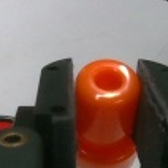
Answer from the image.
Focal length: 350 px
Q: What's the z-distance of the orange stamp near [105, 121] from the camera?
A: 102 millimeters.
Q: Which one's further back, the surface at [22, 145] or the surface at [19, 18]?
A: The surface at [19, 18].
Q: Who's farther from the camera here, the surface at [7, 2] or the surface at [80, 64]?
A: The surface at [7, 2].
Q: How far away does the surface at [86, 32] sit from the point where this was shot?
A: 419 millimeters.
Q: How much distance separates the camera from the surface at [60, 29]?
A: 414 millimeters.
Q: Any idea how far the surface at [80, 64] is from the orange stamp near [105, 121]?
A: 265 millimeters.
